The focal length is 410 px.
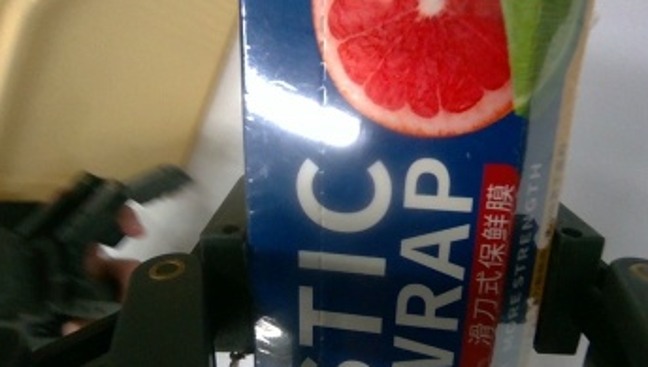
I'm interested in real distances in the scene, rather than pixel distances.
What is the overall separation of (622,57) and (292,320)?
21.7 centimetres

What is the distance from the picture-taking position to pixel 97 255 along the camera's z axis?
0.281 metres

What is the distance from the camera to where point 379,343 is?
75 millimetres

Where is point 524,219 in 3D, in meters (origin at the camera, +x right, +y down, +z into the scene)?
(0.033, 0.006, 0.066)

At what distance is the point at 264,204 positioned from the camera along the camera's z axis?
0.072 m

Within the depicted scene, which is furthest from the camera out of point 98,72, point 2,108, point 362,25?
point 98,72

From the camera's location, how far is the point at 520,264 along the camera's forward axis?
68 millimetres

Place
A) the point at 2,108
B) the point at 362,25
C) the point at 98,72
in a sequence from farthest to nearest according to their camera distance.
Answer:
the point at 98,72 → the point at 2,108 → the point at 362,25

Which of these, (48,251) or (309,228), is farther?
(48,251)

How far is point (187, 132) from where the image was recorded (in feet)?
1.201

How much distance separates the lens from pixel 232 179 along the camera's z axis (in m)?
0.347

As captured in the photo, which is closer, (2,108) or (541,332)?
(541,332)

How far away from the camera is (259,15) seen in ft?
0.204

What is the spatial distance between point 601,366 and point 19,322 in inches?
11.02

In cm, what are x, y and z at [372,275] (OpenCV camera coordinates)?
(0.8, 1.6, 7.2)

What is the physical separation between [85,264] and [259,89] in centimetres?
25.8

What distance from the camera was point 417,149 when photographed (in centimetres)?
6.4

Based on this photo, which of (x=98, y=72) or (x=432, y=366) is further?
(x=98, y=72)

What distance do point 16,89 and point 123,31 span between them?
0.074 m

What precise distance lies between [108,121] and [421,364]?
11.64 inches

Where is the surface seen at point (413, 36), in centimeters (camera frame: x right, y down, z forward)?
(1.3, -2.1, 5.9)

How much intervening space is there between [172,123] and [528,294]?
0.329 metres

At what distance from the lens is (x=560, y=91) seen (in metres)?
0.060
